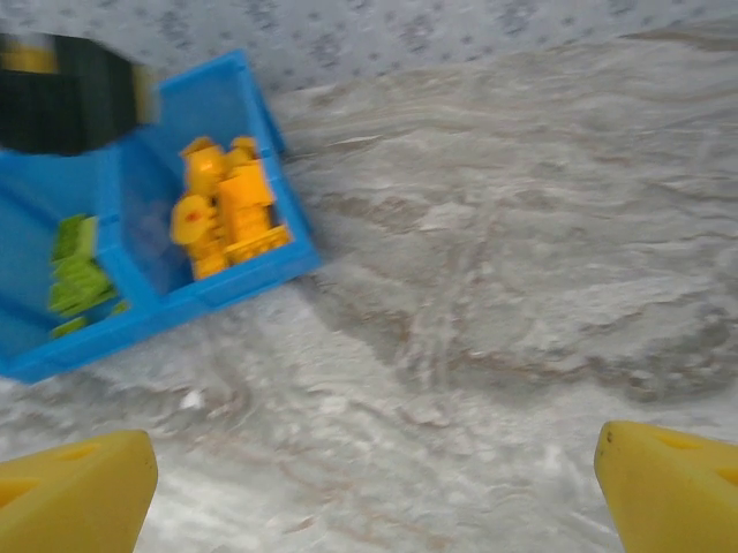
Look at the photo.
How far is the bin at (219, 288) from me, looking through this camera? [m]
0.392 meters

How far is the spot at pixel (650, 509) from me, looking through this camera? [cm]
7.8 centimeters

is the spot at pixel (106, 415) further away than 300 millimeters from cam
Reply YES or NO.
YES

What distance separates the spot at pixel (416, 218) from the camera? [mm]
447 millimeters

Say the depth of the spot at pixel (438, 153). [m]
0.483 meters

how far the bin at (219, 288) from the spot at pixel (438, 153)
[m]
0.266 meters

